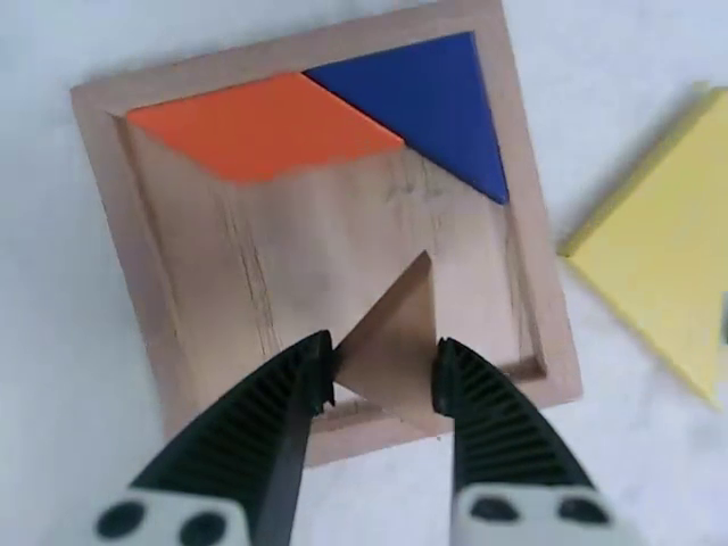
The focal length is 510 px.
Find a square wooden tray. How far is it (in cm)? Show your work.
Position in the image: (236, 272)
Endpoints: (128, 286), (541, 192)
Size in pixels = √((541 - 128)² + (286 - 192)²) = 424 px
Actual size ≈ 14.3 cm
Depth = focal length · actual size / size in pixels = 510 · 14.3 / 424 = 17.2 cm
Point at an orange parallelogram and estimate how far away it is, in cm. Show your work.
Position in the image: (256, 131)
Endpoints: (253, 82), (275, 175)
Size in pixels = √((275 - 253)² + (175 - 82)²) = 96 px
Actual size ≈ 2.9 cm
Depth = focal length · actual size / size in pixels = 510 · 2.9 / 96 = 15.4 cm
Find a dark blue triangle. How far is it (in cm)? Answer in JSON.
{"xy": [423, 90], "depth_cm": 17.1}
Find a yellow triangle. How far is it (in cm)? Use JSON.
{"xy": [651, 249], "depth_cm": 18.8}
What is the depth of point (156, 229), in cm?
16.6
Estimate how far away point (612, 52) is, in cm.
18.4
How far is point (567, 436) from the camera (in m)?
0.194
